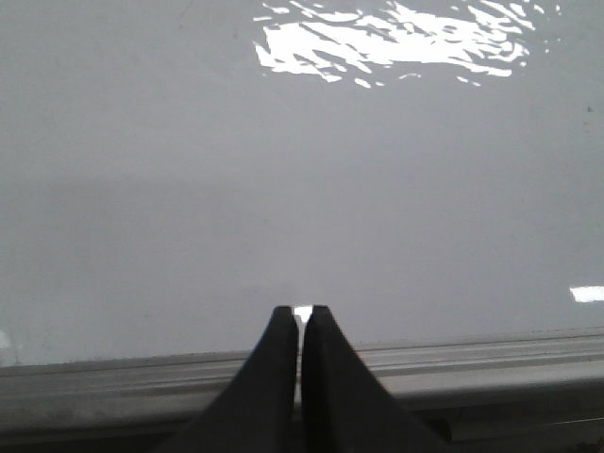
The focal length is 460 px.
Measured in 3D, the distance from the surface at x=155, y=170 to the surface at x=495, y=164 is 5.0in.
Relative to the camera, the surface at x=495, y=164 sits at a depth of 7.1in.
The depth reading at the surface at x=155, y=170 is 6.5in.
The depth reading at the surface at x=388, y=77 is 7.1in.
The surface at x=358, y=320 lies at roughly 6.5in from the camera.
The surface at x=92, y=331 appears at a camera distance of 6.1in.
